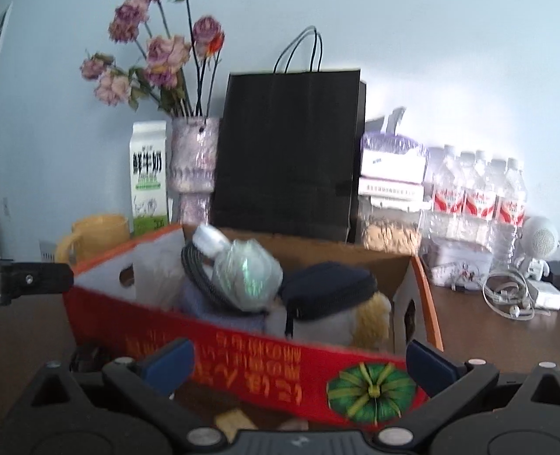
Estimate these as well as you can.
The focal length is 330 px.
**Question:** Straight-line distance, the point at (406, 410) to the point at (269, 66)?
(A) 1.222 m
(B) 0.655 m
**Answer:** (B) 0.655 m

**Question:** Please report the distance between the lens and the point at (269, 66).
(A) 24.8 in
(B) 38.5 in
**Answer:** (A) 24.8 in

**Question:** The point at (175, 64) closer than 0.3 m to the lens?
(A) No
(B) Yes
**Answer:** (A) No

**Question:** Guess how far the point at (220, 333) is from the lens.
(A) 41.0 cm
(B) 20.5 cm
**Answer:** (B) 20.5 cm

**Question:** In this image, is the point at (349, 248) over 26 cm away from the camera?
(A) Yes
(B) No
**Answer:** (A) Yes

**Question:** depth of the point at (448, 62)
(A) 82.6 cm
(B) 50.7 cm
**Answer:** (B) 50.7 cm

